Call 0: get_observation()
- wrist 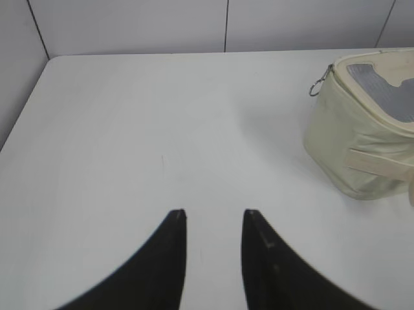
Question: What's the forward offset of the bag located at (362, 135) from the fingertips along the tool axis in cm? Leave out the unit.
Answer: 22.9

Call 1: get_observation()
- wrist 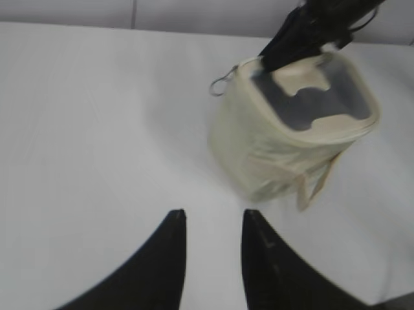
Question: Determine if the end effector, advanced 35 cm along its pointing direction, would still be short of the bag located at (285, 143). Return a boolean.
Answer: false

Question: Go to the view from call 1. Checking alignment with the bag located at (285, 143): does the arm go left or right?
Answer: right

